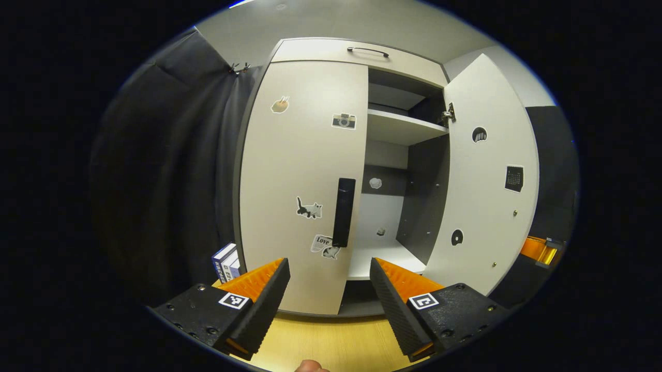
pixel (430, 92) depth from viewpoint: 36.5 cm
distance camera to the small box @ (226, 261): 43.7 cm
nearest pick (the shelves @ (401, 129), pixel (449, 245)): pixel (449, 245)
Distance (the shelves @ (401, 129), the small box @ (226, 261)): 74.1 cm
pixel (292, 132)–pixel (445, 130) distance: 38.8 cm
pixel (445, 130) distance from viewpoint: 34.5 cm
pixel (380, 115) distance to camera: 34.7 cm
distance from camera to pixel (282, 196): 31.9 cm
